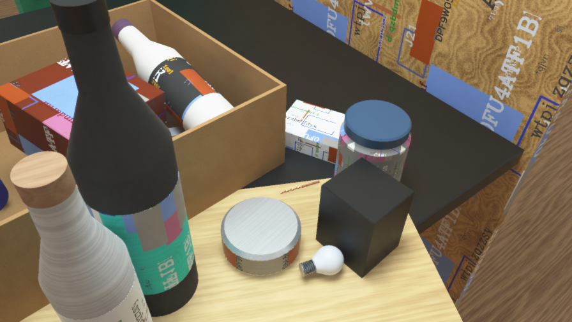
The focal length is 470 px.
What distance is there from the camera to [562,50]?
1.827 ft

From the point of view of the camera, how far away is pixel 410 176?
596 mm

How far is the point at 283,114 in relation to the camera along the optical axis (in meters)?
0.55

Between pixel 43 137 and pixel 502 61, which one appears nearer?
pixel 43 137

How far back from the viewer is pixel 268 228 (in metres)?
0.48

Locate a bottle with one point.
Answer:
(172, 77)

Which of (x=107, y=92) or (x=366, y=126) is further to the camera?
(x=366, y=126)

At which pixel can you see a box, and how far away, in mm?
(362, 214), 430 mm

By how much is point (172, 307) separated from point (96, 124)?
0.708ft

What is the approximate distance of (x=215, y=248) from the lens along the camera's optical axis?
1.664 ft

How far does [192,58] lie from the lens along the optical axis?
66.3cm

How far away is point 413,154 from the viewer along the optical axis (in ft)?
2.06

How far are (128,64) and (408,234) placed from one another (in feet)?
1.59

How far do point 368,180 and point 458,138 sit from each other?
0.25 metres

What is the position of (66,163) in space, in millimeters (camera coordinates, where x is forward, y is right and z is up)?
(268, -126, -1)

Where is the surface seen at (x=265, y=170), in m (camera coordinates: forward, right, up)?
(0.590, -0.026, -0.013)

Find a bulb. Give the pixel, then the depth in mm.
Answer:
[323,262], 467 mm

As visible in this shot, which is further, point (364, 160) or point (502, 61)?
point (502, 61)

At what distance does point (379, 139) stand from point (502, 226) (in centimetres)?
128.7

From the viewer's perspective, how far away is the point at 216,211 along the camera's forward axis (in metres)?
0.55
